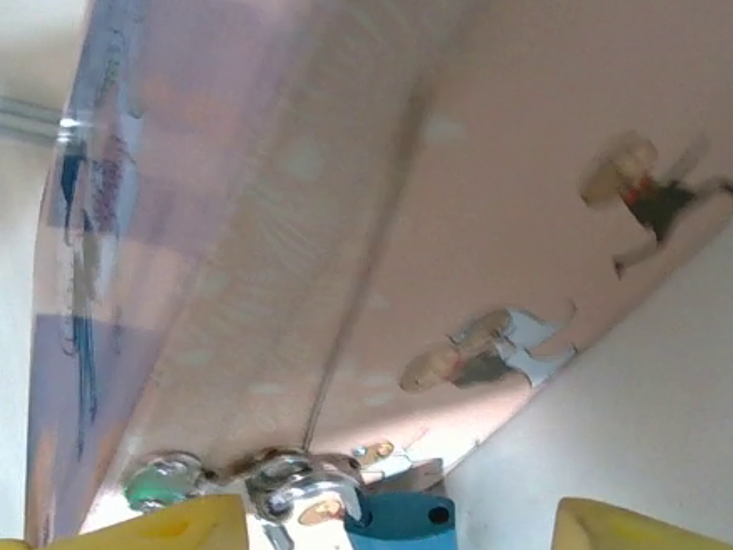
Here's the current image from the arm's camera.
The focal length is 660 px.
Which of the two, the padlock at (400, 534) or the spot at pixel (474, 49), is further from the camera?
Probably the padlock at (400, 534).
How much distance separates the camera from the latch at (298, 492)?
The depth is 12.5 cm.
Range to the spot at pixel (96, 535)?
Its depth is about 7.8 cm.
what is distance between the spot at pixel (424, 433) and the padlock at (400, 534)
My estimate is 2.2 cm.
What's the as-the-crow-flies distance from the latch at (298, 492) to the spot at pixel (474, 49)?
That's roughly 9.0 cm.
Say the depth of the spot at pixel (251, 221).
About 7.8 cm from the camera.
